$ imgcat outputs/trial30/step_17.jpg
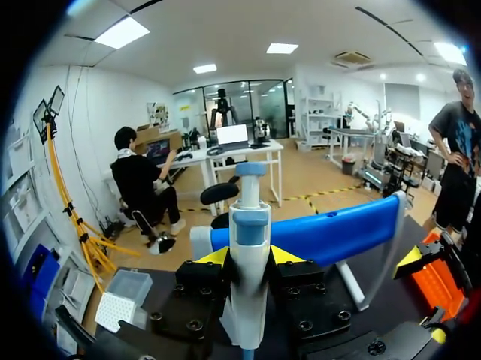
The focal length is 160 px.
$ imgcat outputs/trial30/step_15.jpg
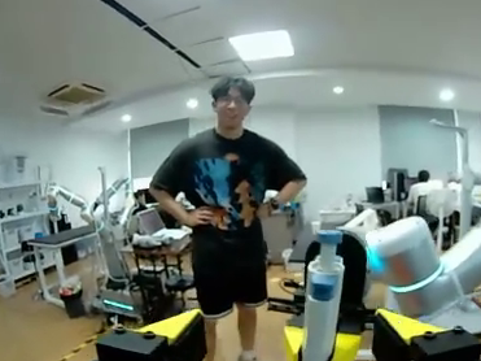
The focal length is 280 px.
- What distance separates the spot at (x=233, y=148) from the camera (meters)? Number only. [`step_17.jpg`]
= 1.67
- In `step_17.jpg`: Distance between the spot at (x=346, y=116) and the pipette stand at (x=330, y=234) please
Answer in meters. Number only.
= 2.90
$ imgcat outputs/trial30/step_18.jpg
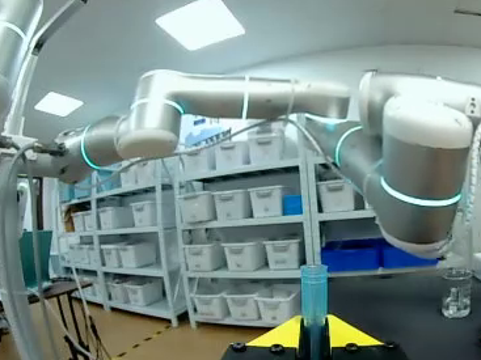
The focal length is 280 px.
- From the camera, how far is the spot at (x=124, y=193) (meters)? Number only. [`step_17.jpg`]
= 1.10
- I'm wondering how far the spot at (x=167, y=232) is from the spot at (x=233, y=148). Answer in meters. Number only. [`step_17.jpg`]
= 1.19
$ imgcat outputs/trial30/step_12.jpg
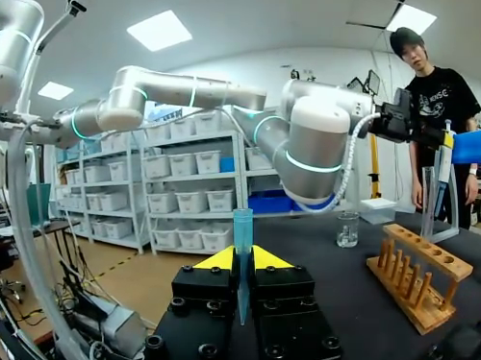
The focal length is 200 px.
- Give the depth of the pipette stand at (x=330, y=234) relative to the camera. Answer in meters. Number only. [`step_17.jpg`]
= 0.15
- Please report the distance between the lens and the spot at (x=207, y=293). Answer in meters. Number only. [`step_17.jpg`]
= 0.06
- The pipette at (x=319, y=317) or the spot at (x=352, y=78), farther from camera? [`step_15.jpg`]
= spot at (x=352, y=78)
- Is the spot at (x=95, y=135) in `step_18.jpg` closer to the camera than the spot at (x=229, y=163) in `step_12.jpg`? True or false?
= true
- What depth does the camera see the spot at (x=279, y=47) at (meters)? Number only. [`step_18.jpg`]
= 2.60
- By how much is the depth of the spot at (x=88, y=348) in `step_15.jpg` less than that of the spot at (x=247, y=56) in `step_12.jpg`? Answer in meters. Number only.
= 0.76
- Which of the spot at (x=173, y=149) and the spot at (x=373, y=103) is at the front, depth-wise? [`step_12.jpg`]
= spot at (x=373, y=103)
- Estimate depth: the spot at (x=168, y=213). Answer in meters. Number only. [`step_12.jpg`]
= 2.19
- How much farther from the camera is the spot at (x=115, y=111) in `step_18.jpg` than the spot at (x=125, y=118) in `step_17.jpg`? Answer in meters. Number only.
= 1.65
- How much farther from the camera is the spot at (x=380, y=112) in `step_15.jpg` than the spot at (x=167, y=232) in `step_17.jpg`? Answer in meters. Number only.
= 3.02
